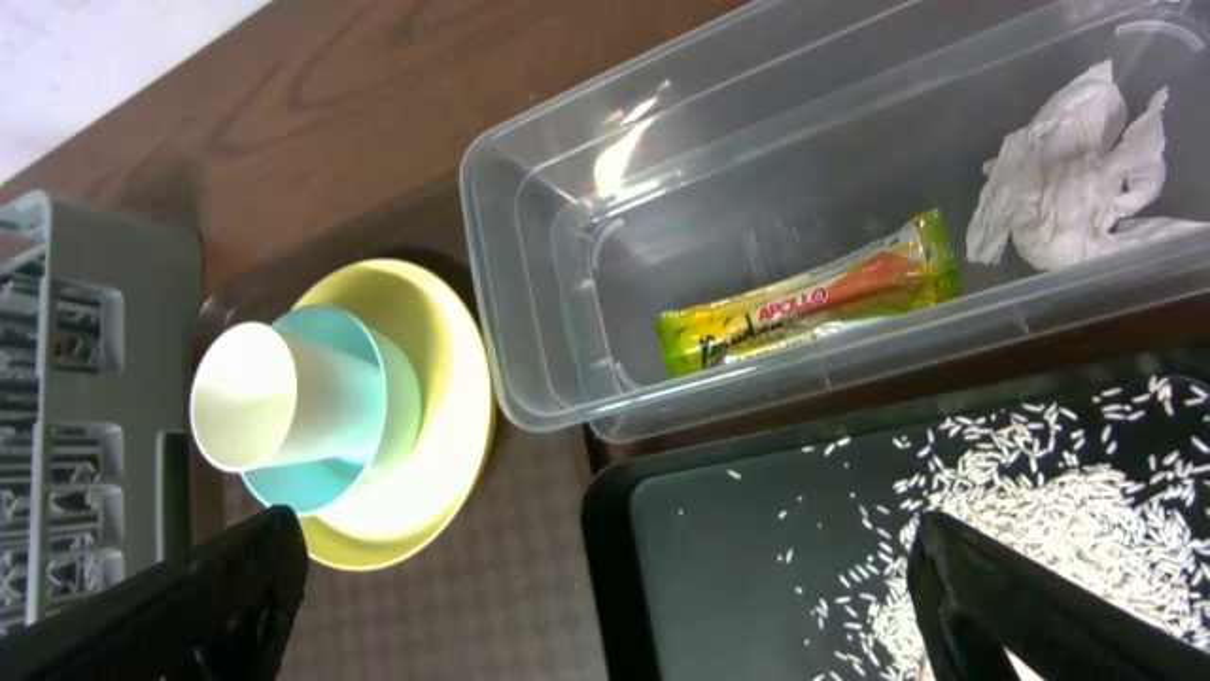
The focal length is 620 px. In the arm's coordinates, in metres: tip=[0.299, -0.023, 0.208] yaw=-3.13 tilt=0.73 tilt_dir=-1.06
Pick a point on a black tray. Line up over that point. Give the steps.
Black tray: pixel (708, 617)
Spot straight below the gripper: (778, 494)
Error right in the picture ~ -0.036 m
Error up in the picture ~ -0.059 m
Picture right, in the arm's axes = (cos(yaw), sin(yaw)) = (cos(-3.13), sin(-3.13)) = (-1.000, -0.012)
Picture up, in the arm's axes = (-sin(yaw), cos(yaw)) = (0.012, -1.000)
Move = error right * picture right + error up * picture up = -0.036 * (-1.000, -0.012) + (-0.059) * (0.012, -1.000) = (0.035, 0.059) m
New position = tip + move = (0.299, -0.023) + (0.035, 0.059) = (0.334, 0.036) m
Distance to move = sqrt(0.035**2 + 0.059**2) = 0.069 m
Lined up before moving (within 0.02 m)? 0.069 >= 0.02, so no
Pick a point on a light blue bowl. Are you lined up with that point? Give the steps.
Light blue bowl: pixel (305, 485)
Spot straight below the gripper: (778, 494)
Error right in the picture ~ -0.263 m
Error up in the picture ~ -0.001 m
Picture right, in the arm's axes = (cos(yaw), sin(yaw)) = (cos(-3.13), sin(-3.13)) = (-1.000, -0.012)
Picture up, in the arm's axes = (-sin(yaw), cos(yaw)) = (0.012, -1.000)
Move = error right * picture right + error up * picture up = -0.263 * (-1.000, -0.012) + (-0.001) * (0.012, -1.000) = (0.263, 0.004) m
New position = tip + move = (0.299, -0.023) + (0.263, 0.004) = (0.562, -0.019) m
Distance to move = sqrt(0.263**2 + 0.004**2) = 0.263 m
Lined up (within 0.02 m)? 0.263 >= 0.02, so no
